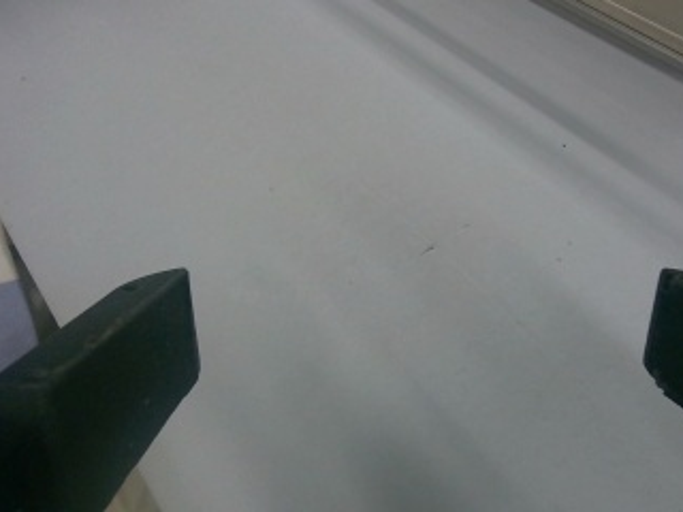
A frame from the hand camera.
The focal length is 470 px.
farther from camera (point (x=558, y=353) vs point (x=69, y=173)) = Point (x=69, y=173).
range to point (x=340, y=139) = 21.2 cm.
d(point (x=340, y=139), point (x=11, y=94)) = 17.2 cm.
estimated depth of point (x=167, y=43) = 25.9 cm.
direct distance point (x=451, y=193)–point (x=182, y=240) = 11.2 cm.
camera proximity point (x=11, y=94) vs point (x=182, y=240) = Point (x=182, y=240).
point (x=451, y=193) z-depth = 19.2 cm.
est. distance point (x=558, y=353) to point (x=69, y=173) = 21.7 cm.
